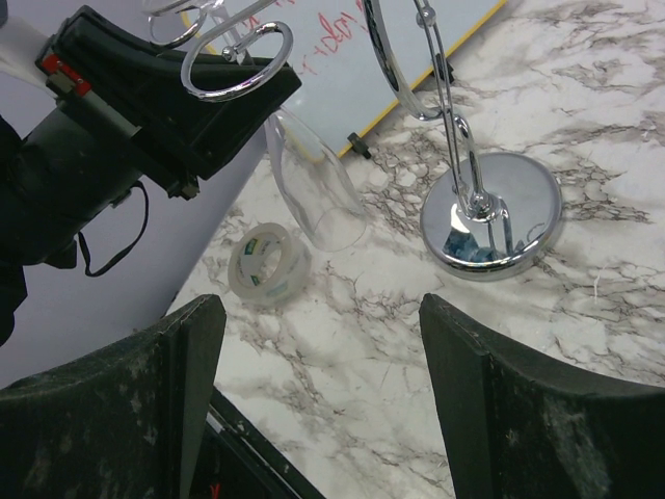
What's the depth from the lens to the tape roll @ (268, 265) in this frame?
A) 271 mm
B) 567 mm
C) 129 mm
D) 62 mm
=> B
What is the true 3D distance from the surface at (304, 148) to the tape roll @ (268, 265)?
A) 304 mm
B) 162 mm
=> A
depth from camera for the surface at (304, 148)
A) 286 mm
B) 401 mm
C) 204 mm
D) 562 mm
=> A
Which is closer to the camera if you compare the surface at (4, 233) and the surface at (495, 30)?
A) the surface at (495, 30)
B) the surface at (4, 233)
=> B
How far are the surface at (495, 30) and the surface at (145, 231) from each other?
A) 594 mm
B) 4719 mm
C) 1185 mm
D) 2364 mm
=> A
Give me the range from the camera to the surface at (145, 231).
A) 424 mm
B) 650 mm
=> B
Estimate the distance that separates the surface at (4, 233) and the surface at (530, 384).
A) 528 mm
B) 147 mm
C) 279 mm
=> C
